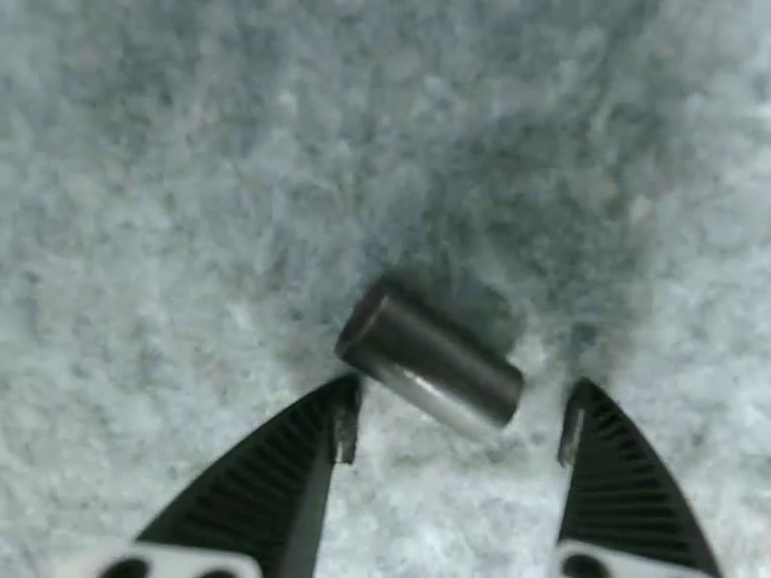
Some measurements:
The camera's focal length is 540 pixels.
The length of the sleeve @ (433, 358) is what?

That's around 3.8 centimeters.

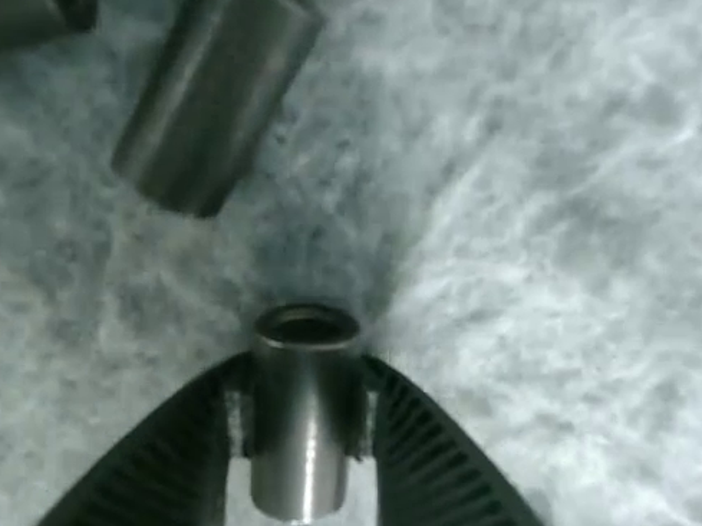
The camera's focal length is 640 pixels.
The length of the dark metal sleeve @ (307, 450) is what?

That's around 3.8 centimeters.

